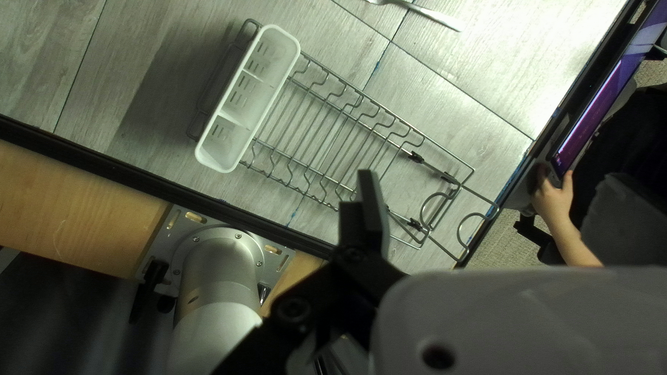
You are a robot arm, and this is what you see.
Q: What distance is there between pixel <304, 171> and pixel <332, 77>?
Options: 76 mm | 133 mm
A: 133 mm
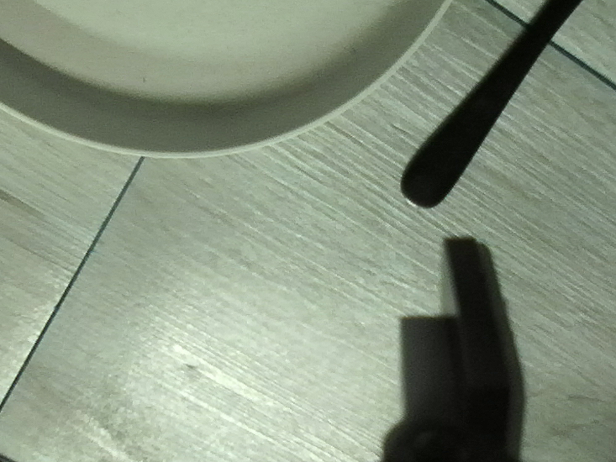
Q: What distance is there between pixel <509, 160> and pixel <575, 15>?
Options: 126 mm | 240 mm | 66 mm
A: 66 mm
